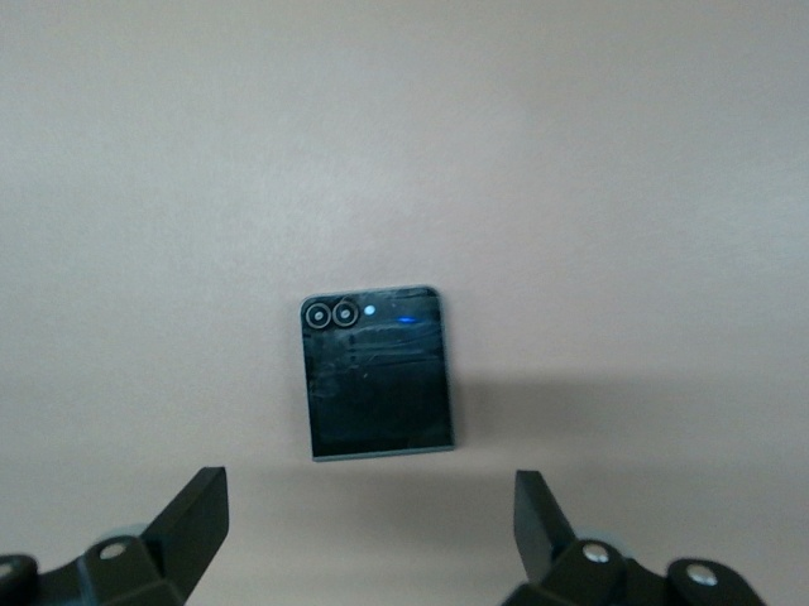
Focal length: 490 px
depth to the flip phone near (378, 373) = 0.24 metres
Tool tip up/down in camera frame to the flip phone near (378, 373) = Up
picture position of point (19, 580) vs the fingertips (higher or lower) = Lower
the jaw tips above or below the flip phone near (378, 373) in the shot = Below
